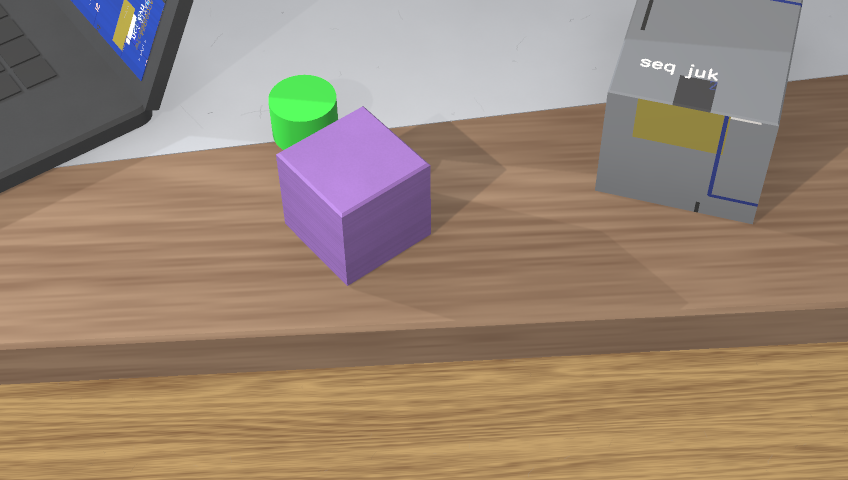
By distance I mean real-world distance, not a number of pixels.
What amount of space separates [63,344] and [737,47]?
321 millimetres

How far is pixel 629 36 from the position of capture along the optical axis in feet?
1.959

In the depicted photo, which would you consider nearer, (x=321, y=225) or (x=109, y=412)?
(x=321, y=225)

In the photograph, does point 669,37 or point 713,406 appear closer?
point 669,37

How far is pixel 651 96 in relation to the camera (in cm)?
57.2

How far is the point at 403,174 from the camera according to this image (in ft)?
1.858

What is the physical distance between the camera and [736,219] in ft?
1.996

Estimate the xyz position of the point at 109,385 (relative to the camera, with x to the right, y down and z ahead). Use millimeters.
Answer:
(-324, 150, 1374)

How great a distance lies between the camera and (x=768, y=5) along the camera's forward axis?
61.0cm

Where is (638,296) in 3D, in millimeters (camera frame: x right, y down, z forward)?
(94, 25, 583)

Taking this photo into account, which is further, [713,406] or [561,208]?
[713,406]

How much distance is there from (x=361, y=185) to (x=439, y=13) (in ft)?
0.583

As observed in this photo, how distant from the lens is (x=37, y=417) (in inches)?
53.12

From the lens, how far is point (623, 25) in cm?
70.0

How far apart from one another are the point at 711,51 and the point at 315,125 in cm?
18.4

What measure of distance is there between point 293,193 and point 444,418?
0.791 m

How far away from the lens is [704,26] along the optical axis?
60.1 centimetres

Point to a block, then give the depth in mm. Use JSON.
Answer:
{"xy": [355, 194], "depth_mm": 559}

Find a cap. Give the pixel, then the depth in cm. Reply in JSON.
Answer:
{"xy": [301, 108], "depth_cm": 62.8}
